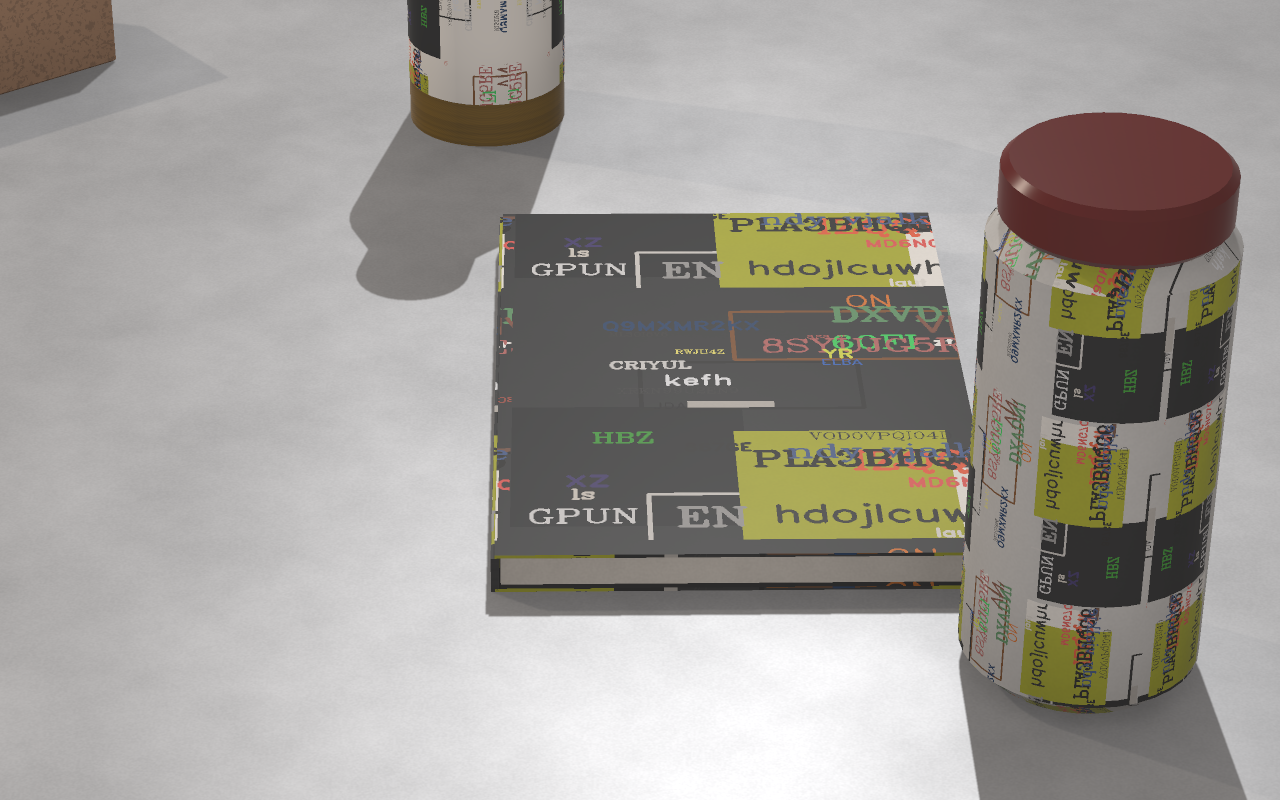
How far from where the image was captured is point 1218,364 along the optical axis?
0.775 m

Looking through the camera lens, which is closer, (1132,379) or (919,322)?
(1132,379)

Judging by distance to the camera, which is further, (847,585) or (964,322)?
(964,322)

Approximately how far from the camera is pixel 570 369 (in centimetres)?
94.1

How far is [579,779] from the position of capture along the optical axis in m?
0.793

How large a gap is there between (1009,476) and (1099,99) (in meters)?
0.364

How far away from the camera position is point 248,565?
873 millimetres

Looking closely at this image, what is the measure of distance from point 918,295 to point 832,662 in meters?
0.177

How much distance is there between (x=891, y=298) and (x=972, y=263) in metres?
0.053

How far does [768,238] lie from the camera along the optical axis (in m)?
1.011

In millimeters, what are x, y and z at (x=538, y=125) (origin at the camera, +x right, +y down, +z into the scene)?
(-33, -91, 1095)

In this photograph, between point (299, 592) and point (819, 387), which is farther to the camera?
point (819, 387)

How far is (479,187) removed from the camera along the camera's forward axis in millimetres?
1065

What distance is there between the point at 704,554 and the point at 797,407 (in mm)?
80

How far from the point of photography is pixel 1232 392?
3.134 feet

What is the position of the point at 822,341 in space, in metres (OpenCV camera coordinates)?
(0.053, -0.017, 0.956)

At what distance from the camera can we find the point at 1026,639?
2.643 ft
